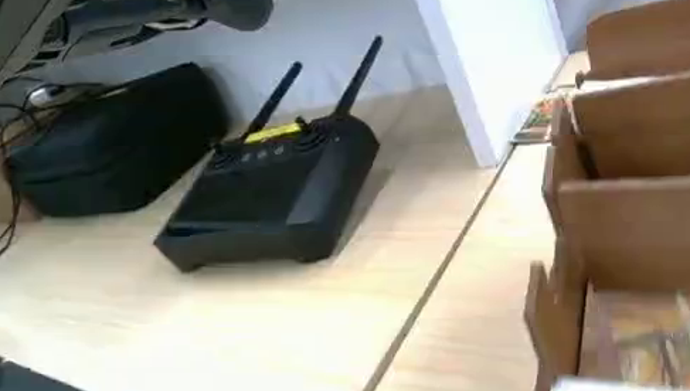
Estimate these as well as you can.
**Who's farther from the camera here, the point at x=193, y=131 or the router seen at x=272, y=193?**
The point at x=193, y=131 is the farther one.

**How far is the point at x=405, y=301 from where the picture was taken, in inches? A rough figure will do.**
15 in from the camera.

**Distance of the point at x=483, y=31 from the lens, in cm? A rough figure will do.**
The camera is 44 cm from the point at x=483, y=31.

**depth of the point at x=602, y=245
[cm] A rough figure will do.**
Somewhere near 23 cm.

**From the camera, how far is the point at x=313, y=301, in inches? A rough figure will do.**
Maybe 16 in.

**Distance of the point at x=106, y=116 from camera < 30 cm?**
no

